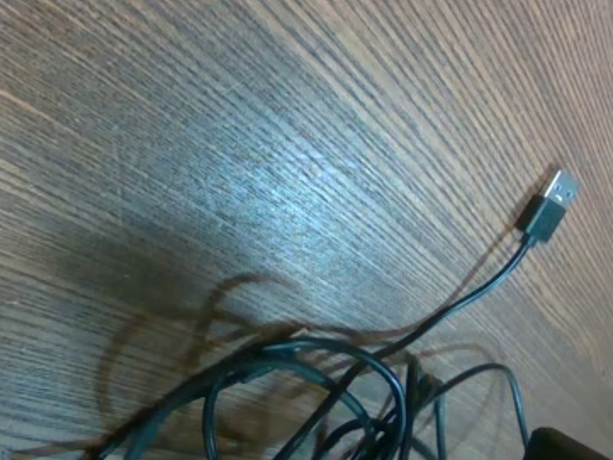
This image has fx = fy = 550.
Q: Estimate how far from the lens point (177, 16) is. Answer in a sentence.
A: Point (177, 16) lies at roughly 5 in from the camera.
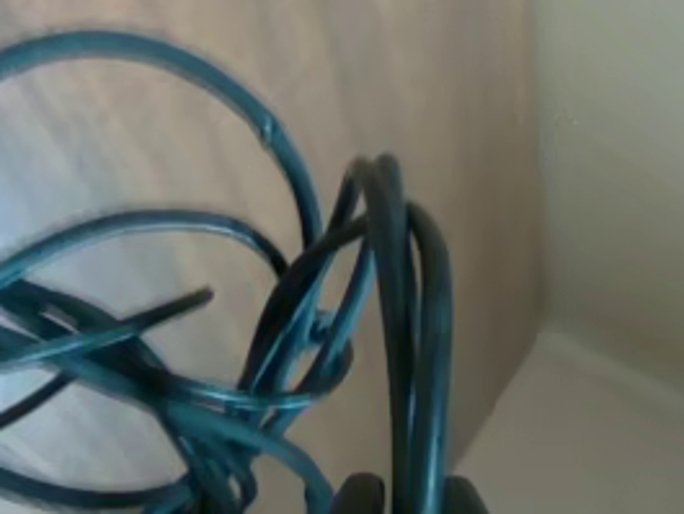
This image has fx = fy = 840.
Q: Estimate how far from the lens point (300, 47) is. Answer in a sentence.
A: Point (300, 47) lies at roughly 19 in from the camera.
